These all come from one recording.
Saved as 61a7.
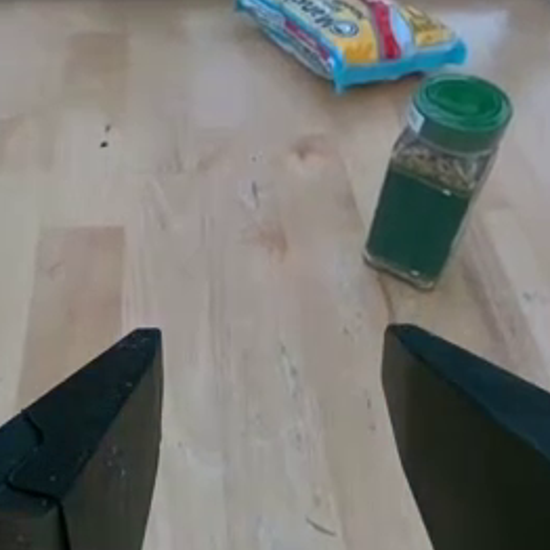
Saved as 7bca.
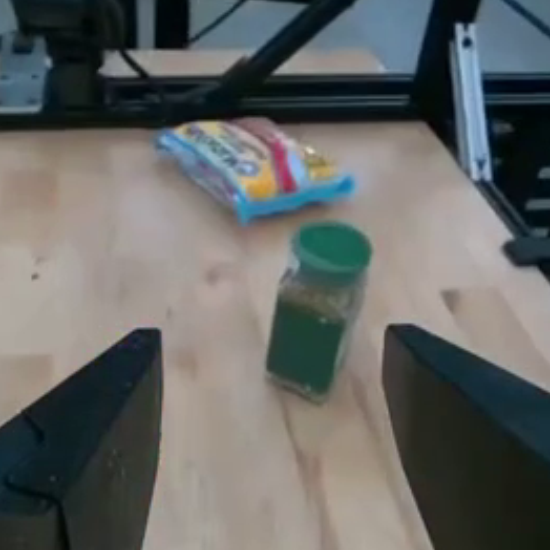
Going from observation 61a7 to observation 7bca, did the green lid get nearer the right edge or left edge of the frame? left edge
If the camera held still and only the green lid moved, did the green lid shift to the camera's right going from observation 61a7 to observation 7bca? no
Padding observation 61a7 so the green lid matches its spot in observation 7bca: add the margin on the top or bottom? top
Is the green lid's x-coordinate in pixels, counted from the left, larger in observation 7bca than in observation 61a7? no
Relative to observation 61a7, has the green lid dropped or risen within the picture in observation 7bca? dropped
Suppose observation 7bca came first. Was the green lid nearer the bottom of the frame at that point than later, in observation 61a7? yes
